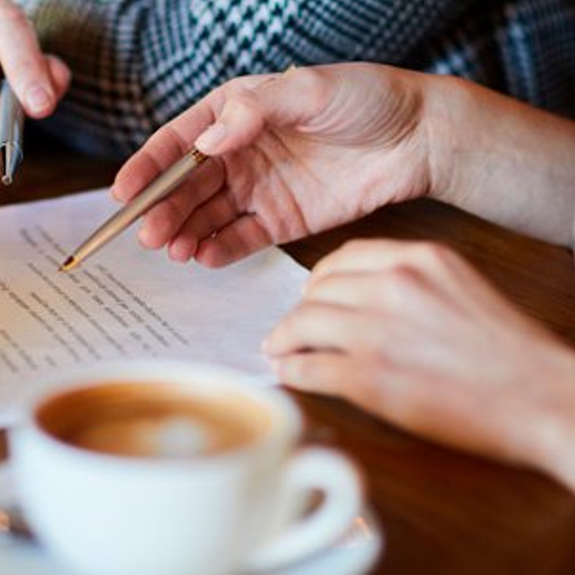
Depth to the cappuccino, please. Use centimeters. A rough figure will do. Leave out the unit.

66

What is the direct line distance between the cappuccino at (x=153, y=419) and the gold pen at (x=134, y=209) (centimeters)? A rough figure will do. Leave out the unit.

23

Let me know whether the gold pen at (x=134, y=209) exceeds 2 cm in width. Answer yes or no.

no

How long is the cappuccino please (centimeters)? A rough figure will do. Leave out the unit.

7

distance camera the gold pen at (x=134, y=209)
Use centimeters. A rough figure will do. Leave out the unit.

88

